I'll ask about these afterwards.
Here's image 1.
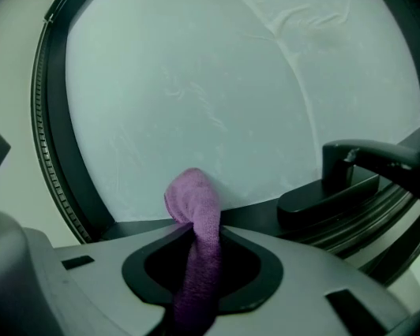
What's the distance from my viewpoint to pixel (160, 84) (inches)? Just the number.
4.5

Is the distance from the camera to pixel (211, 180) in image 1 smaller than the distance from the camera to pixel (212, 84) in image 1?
nope

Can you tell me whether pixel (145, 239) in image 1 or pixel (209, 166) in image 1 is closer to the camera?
pixel (145, 239) in image 1

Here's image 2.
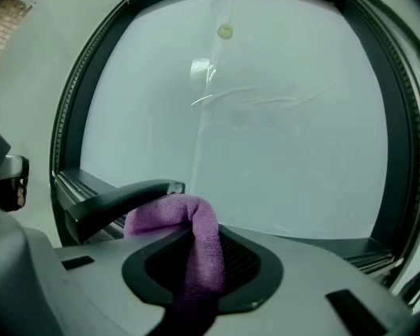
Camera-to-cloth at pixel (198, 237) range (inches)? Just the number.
3.6

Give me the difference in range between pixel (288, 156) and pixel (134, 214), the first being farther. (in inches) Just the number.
2.3

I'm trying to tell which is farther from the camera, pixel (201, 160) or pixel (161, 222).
pixel (201, 160)

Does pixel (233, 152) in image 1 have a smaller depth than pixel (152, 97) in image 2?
yep

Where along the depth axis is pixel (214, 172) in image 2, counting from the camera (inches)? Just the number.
6.8

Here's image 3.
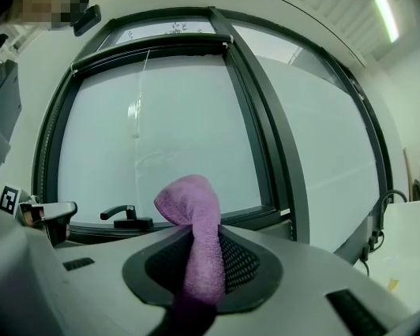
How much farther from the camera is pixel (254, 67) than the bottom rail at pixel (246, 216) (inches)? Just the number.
1.9

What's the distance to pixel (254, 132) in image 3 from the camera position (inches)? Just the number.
14.5

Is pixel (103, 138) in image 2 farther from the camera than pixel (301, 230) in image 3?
nope

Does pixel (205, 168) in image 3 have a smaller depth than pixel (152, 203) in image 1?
nope

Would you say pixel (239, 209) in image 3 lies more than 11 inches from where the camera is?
yep

